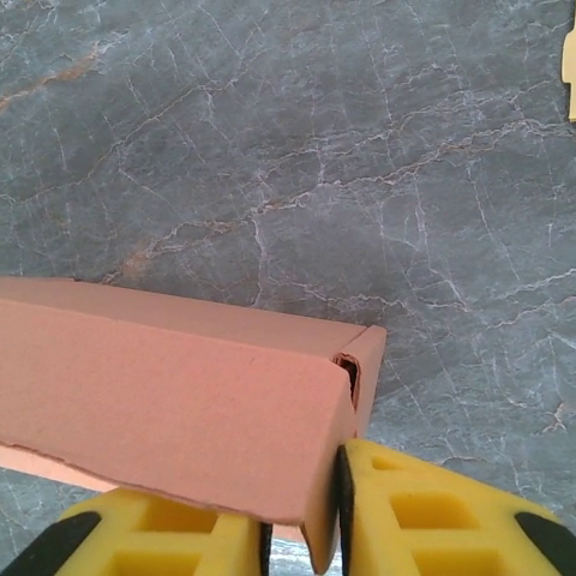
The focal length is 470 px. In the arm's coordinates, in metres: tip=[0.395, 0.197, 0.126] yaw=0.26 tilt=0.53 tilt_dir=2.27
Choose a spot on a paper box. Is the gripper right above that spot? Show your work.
Paper box: at (97, 387)
Going straight down, the gripper lands at: (305, 460)
Error right in the image: about -0.034 m
Error up in the image: about 0.015 m
Image right, in the arm's axes = (cos(yaw), sin(yaw)) = (cos(0.26), sin(0.26)) = (0.966, 0.257)
Image up, in the arm's axes = (-sin(yaw), cos(yaw)) = (-0.257, 0.966)
Move = error right * image right + error up * image up = -0.034 * (0.966, 0.257) + 0.015 * (-0.257, 0.966) = (-0.037, 0.006) m
New position = tip + move = (0.395, 0.197) + (-0.037, 0.006) = (0.358, 0.203) m
Length of the move = sqrt((-0.037)^2 + 0.006^2) = 0.037 m
Lined up (within 0.02 m)? 0.037 >= 0.02, so no
